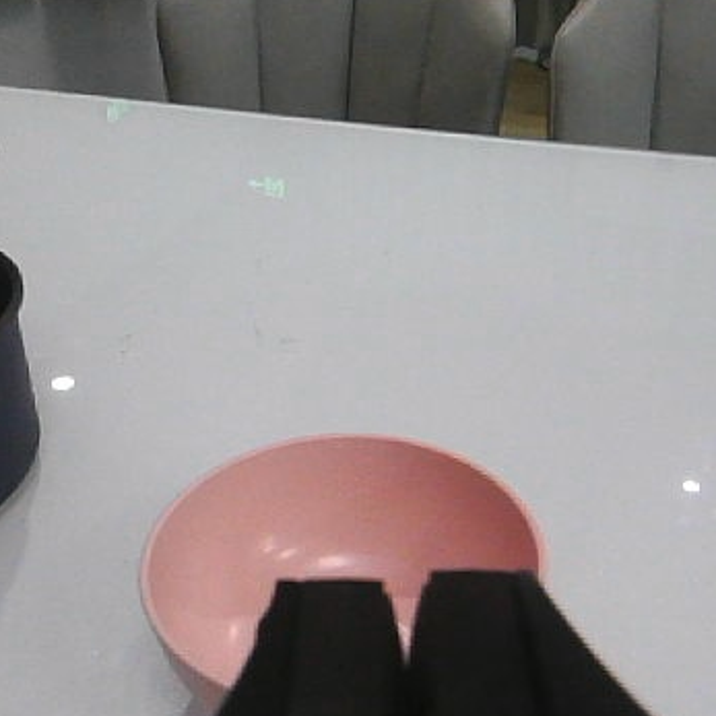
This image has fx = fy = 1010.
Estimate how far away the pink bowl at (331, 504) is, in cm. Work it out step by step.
Actual span ≈ 14.1 cm
Edge pixels: (145, 601), (508, 490)
Apparent span = √((508 - 145)² + (601 - 490)²) = 380 px
Depth = focal length · actual span / apparent span = 1010 · 14.1 / 380 = 37.5 cm
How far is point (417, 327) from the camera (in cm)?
59.8
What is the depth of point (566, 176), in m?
0.81
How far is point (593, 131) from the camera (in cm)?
113.8
